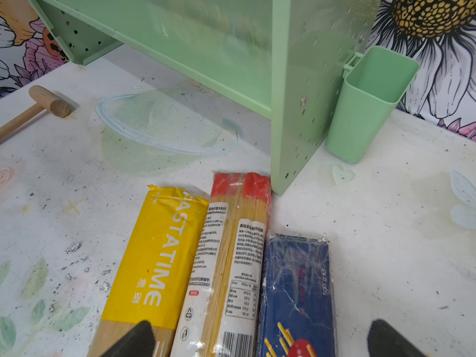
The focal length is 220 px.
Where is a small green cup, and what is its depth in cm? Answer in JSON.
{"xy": [379, 78], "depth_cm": 28.7}
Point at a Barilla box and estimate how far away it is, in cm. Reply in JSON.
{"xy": [296, 348], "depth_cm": 18.2}
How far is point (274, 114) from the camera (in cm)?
19.0
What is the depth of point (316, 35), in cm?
16.7
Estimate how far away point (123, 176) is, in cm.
32.1
